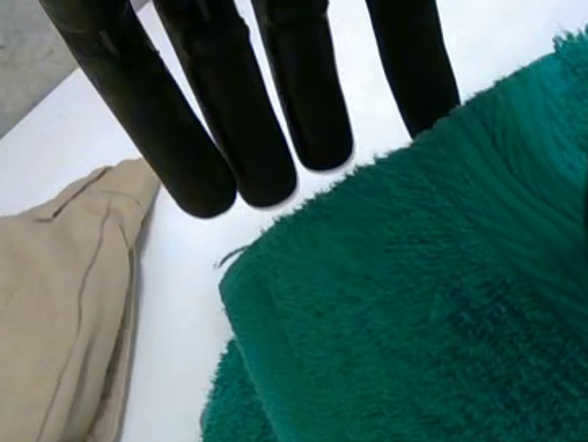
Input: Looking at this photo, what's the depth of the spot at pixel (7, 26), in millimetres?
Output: 575 mm
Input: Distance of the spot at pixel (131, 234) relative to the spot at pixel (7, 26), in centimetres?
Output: 35.1 cm
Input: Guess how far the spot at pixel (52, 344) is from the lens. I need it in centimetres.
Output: 26.7 cm
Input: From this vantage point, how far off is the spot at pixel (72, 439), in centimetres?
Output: 24.0 cm
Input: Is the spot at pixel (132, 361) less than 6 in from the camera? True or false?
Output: false
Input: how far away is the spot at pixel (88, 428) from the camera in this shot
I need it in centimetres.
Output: 24.7 cm
